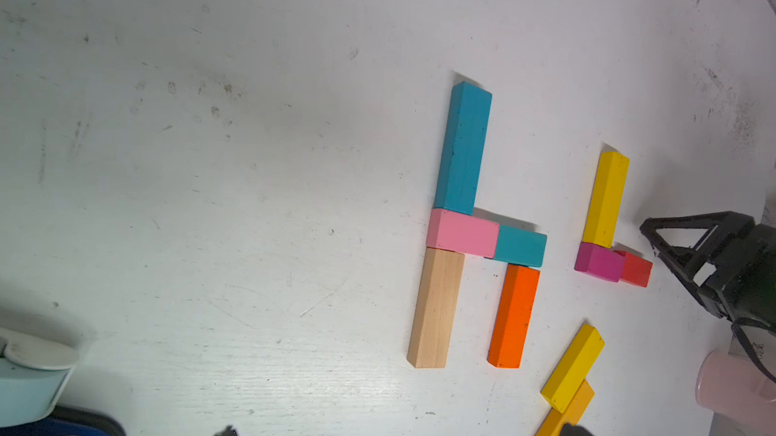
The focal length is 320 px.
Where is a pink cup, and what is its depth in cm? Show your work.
Position in the image: (736, 391)
Edge pixels: (745, 425), (766, 378)
Apparent span = √((766 − 745)² + (425 − 378)²) = 51 px
True span ≈ 7.5 cm
Distance from the camera = focal length × true span ÷ apparent span = 320 × 7.5 ÷ 51 = 47.1 cm
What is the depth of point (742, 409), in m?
0.48
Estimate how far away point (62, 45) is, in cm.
15.4
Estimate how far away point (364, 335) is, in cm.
24.4
